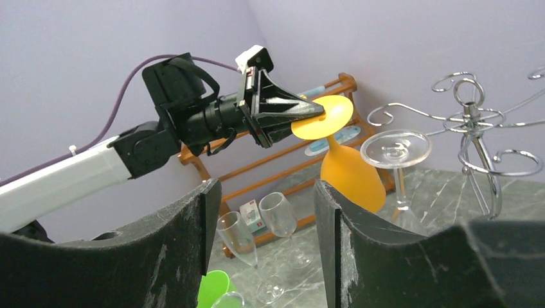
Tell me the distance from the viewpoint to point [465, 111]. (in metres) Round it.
Estimated at 0.30 m.
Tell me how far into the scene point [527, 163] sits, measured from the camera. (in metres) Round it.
I'd say 0.58 m.
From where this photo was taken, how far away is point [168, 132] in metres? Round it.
Approximately 0.38 m.
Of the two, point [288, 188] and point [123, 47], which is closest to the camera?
Point [123, 47], it seems.
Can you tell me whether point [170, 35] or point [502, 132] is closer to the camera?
Point [502, 132] is in front.
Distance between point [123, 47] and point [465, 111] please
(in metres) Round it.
Looks like 0.76 m.
